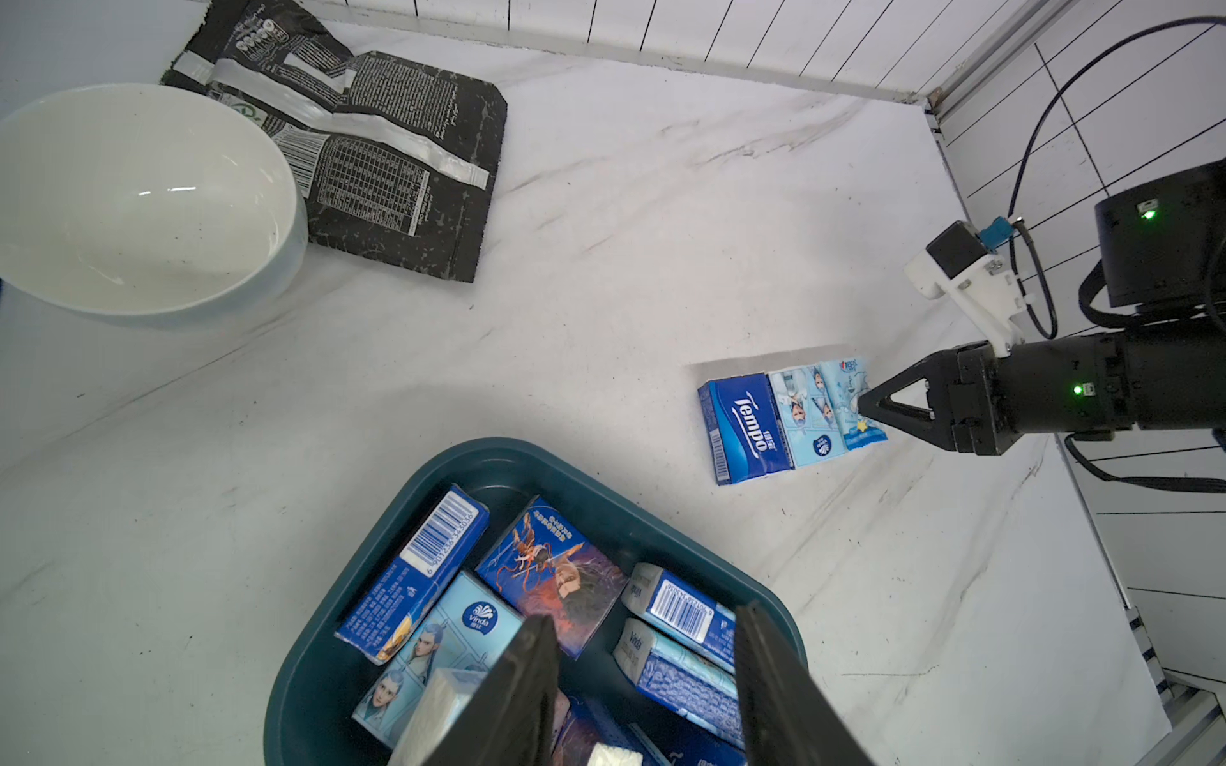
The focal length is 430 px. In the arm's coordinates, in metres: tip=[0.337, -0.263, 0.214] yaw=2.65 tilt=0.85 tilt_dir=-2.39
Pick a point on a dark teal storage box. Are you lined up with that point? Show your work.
Dark teal storage box: pixel (504, 472)
Where the gripper would land, going straight down: (533, 573)
Gap right in the image ≈ -0.019 m
Gap up in the image ≈ 0.052 m
Image right, in the arm's axes = (cos(yaw), sin(yaw)) = (cos(2.65), sin(2.65)) = (-0.882, 0.472)
Image up, in the arm's axes = (-sin(yaw), cos(yaw)) = (-0.472, -0.882)
Move = gap right × image right + gap up × image up = -0.019 × (-0.882, 0.472) + 0.052 × (-0.472, -0.882) = (-0.008, -0.055) m
Goal = tip + move = (0.337, -0.263) + (-0.008, -0.055) = (0.329, -0.318) m
Distance to move = √((-0.008)² + (-0.055)²) = 0.056 m
Lined up (within 0.02 m)? 0.056 ≥ 0.02, so no
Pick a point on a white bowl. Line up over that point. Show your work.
White bowl: pixel (155, 214)
Where the gripper would land, going straight down: (533, 573)
Gap right in the image ≈ -0.215 m
Gap up in the image ≈ 0.177 m
Image right, in the arm's axes = (cos(yaw), sin(yaw)) = (cos(2.65), sin(2.65)) = (-0.882, 0.472)
Image up, in the arm's axes = (-sin(yaw), cos(yaw)) = (-0.472, -0.882)
Move = gap right × image right + gap up × image up = -0.215 × (-0.882, 0.472) + 0.177 × (-0.472, -0.882) = (0.106, -0.258) m
Goal = tip + move = (0.337, -0.263) + (0.106, -0.258) = (0.443, -0.521) m
Distance to move = √(0.106² + (-0.258)²) = 0.279 m
Lined up before the move (within 0.02 m)? 0.279 ≥ 0.02, so no
